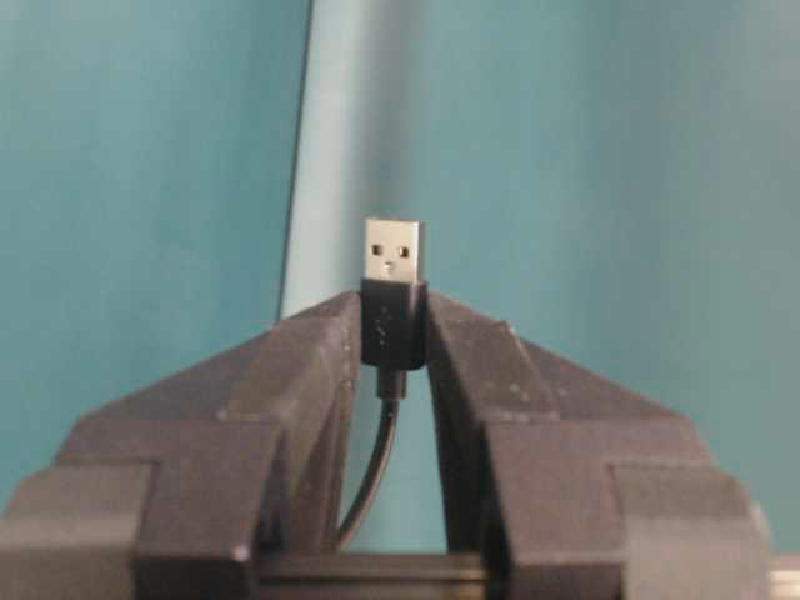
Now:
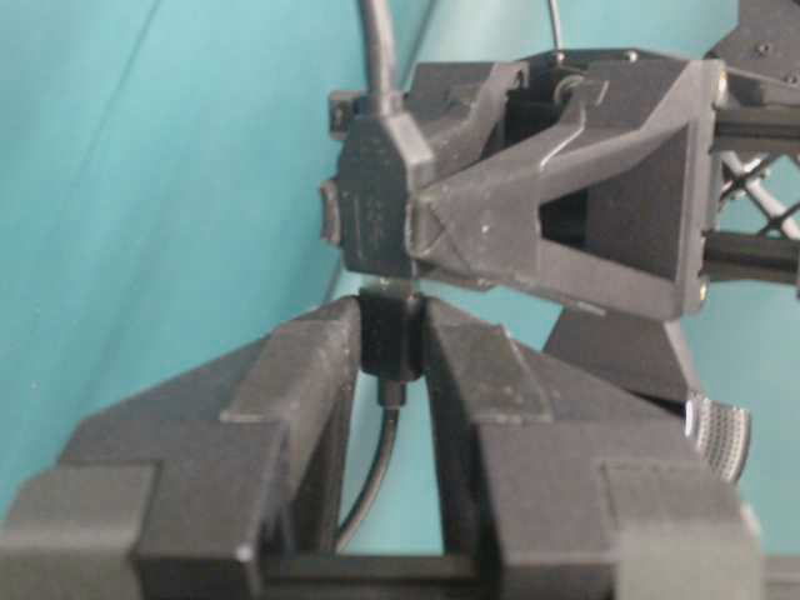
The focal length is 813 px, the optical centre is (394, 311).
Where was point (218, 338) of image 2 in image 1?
[208, 99]
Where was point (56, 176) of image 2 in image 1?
out of view
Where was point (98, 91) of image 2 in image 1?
out of view
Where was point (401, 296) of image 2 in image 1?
moved
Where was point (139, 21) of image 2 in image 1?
out of view
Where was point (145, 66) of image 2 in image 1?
out of view
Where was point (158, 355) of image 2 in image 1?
[146, 113]
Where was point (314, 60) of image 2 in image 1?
out of view
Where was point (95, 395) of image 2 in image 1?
[90, 153]
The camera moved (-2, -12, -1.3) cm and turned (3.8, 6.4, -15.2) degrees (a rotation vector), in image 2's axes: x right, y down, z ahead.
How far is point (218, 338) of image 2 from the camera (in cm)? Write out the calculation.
Same point in image 1: (208, 99)
Lens distortion: small
With the camera's turn undone = (208, 99) rotated by (-3.8, -6.4, 15.2) degrees = (171, 96)
Shift in y = 96 - 338 = -242 px
Pixels from centre = 96 - 311 = -215 px
Depth = (focal length × move down - pixels from centre × move ahead) / shift = (813 × (-12) - (-215) × (-1.3)) / (-242) = (-9756 - 279.5) / (-242) = -10035.5 / (-242) = 41.5 cm
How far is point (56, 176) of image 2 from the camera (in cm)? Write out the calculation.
Same point in image 1: out of view, so can't triangulate
Estimated depth ≈ 27.8 cm
